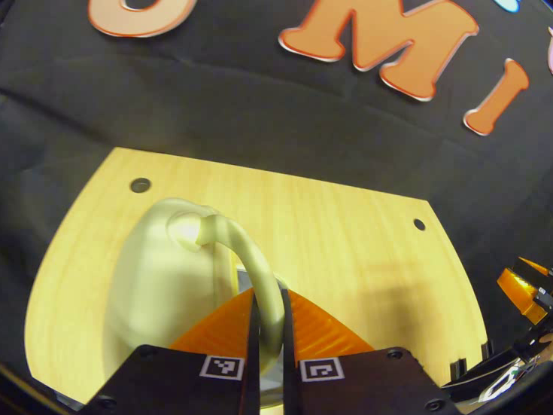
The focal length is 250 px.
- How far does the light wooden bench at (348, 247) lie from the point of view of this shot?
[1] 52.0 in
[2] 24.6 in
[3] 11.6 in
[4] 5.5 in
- 2
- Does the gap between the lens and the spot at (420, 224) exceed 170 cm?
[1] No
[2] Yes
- 1
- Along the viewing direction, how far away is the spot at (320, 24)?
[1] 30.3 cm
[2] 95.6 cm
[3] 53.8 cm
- 1
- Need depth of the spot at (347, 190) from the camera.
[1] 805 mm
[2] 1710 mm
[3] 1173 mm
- 1
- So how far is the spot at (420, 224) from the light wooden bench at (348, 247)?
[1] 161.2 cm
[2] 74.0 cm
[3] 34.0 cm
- 3
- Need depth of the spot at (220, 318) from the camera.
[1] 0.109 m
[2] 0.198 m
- 1
